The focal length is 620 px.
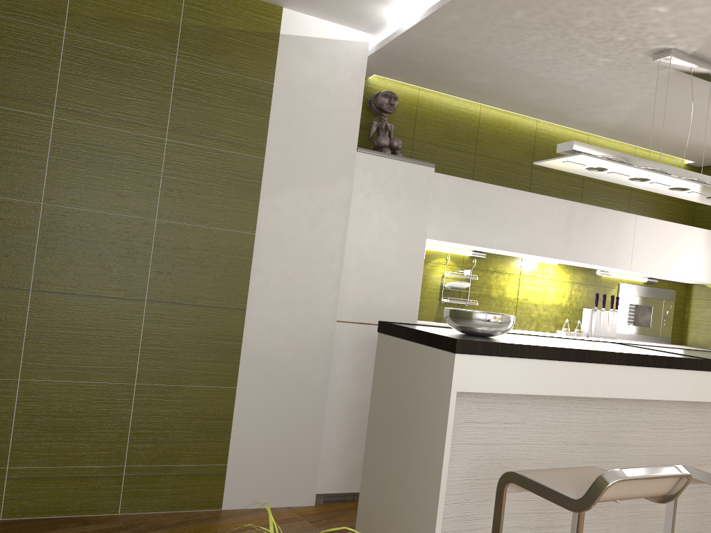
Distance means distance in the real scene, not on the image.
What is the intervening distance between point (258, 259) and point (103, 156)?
929 millimetres

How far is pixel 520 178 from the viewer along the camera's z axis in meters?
4.65

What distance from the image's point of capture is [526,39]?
10.6 feet

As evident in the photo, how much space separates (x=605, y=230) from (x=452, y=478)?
8.99 feet

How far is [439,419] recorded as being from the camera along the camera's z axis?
2344mm

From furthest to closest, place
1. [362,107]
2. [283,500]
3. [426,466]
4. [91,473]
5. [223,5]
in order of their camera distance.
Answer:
[362,107]
[283,500]
[223,5]
[91,473]
[426,466]

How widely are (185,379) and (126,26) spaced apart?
1805 millimetres

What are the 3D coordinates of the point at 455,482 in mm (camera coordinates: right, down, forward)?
(413, 897, 2554)

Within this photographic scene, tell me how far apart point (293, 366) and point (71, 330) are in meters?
1.16

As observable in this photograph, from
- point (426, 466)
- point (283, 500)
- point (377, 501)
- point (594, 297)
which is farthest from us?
point (594, 297)

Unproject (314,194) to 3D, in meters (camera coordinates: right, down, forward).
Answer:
(-0.23, -0.41, 3.48)

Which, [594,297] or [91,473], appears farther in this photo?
[594,297]

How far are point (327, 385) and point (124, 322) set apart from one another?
1.17 meters

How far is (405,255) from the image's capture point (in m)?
3.73

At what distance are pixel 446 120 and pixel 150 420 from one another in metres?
2.78

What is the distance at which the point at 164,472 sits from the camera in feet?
10.4

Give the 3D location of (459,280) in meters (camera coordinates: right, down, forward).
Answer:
(0.75, 0.10, 4.45)

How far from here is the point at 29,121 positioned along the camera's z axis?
289 cm

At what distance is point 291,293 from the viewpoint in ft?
11.3

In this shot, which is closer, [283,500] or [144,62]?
[144,62]

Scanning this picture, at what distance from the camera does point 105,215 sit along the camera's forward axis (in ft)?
9.96

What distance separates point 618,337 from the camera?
16.7 feet

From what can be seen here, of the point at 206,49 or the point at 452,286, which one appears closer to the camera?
the point at 206,49
